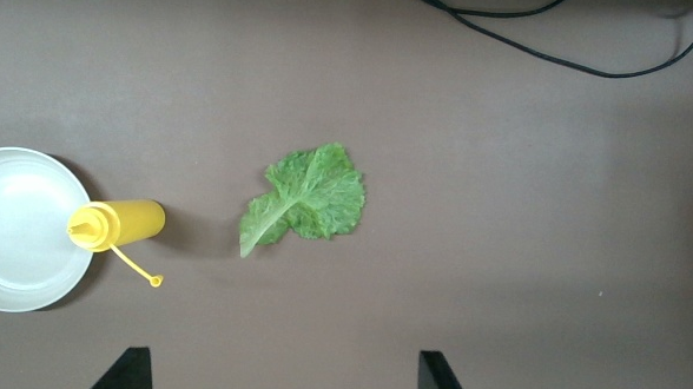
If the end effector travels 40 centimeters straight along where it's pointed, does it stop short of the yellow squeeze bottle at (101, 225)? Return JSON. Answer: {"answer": false}
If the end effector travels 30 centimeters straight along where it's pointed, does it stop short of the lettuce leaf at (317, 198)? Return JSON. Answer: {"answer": true}
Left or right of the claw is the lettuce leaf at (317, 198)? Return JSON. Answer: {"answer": "right"}
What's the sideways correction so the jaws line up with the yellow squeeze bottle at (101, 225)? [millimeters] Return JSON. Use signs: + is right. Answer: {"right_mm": -185}
